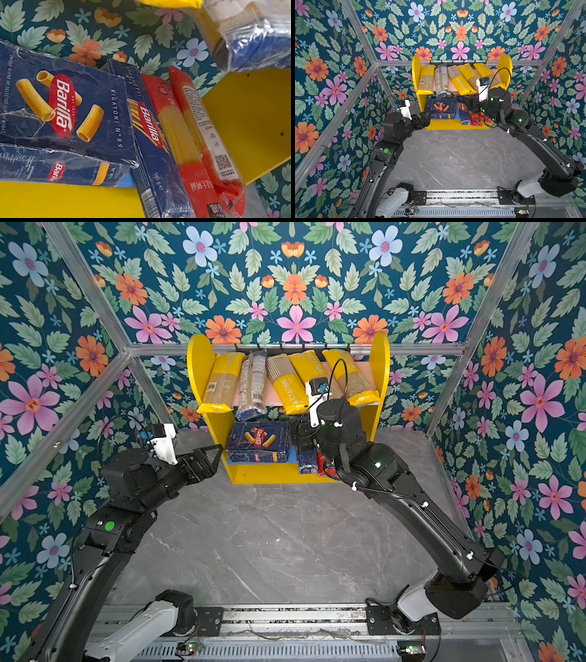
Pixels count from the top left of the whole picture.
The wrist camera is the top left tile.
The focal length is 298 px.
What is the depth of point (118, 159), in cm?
35.7
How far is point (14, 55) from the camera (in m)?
0.367
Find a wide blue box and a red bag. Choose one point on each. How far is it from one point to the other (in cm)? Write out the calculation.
Wide blue box: pixel (43, 110), depth ≈ 34.1 cm
Red bag: pixel (221, 165), depth ≈ 49.9 cm
Gap in the image plane ≈ 26.9 cm
Depth gap = 49.9 - 34.1 = 15.8 cm
Total distance = √(gap in the image plane² + depth gap²) = √(26.9² + 15.8²) = 31.2 cm
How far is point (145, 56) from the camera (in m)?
0.722
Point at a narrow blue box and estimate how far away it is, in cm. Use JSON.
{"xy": [154, 156], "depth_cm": 42.9}
